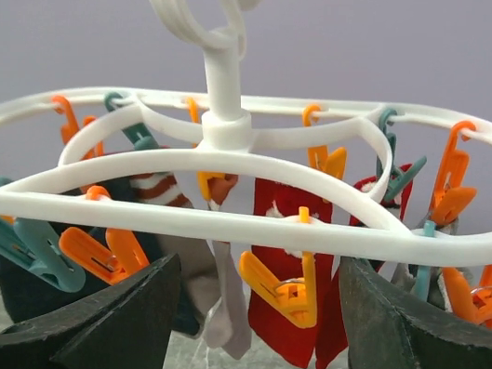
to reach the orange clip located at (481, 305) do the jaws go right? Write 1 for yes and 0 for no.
1
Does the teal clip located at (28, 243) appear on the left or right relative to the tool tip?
Left.
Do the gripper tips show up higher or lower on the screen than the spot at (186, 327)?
Higher.
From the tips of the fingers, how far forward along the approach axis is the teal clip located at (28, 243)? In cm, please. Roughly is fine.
Approx. 2 centimeters.
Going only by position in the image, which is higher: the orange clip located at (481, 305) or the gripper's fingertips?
The gripper's fingertips.
